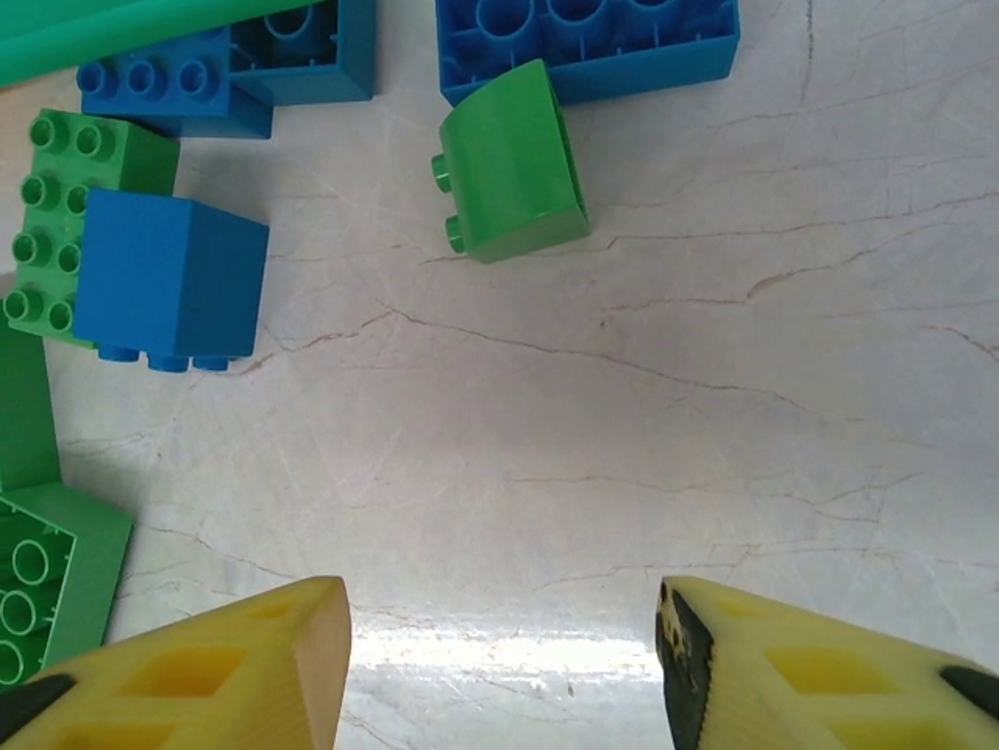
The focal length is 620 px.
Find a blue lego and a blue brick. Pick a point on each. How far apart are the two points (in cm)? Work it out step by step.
Blue lego: at (601, 47), depth ~ 13.8 cm
Blue brick: at (303, 55), depth ~ 15.5 cm
Difference in the image plane ~ 7.3 cm
Depth difference = 15.5 - 13.8 = 1.7 cm
Total distance = sqrt(difference in the image plane**2 + depth difference**2) = sqrt(7.3**2 + 1.7**2) = 7.5 cm
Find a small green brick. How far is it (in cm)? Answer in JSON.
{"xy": [85, 152], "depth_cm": 16.5}
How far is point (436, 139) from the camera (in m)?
0.163
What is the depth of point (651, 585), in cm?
15.2
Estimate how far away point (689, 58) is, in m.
0.130
